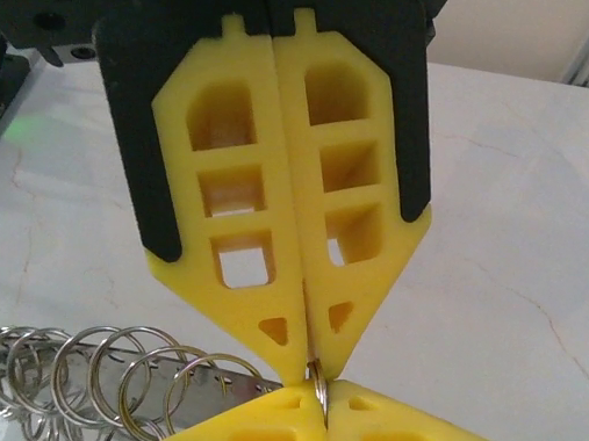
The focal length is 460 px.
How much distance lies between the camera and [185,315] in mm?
280

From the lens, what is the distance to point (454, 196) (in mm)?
412

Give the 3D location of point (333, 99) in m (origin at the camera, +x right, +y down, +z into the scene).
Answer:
(0.007, -0.021, 0.080)

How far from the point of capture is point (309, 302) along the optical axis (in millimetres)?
81

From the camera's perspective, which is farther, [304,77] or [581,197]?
[581,197]

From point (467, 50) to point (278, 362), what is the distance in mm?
716

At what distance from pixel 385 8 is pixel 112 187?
31.4 centimetres

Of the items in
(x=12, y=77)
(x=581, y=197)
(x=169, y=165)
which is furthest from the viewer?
(x=581, y=197)

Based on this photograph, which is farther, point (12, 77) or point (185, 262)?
point (12, 77)

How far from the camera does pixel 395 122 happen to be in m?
0.077

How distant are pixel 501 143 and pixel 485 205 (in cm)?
12.7

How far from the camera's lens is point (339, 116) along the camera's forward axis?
0.083m

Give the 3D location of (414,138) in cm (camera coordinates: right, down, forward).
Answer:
(2.1, -1.4, 7.8)

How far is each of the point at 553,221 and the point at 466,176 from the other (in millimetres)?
90

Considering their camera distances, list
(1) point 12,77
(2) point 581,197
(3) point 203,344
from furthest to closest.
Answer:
(2) point 581,197
(1) point 12,77
(3) point 203,344

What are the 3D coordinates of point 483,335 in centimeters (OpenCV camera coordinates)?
(13.1, 8.0, 30.4)

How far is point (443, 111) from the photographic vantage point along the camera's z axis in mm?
526

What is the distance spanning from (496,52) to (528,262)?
1.481 feet

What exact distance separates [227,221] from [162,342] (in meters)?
0.212

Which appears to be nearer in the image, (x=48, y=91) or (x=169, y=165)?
(x=169, y=165)

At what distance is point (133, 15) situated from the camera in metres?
0.068

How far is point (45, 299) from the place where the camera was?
274 mm

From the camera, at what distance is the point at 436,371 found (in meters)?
0.279
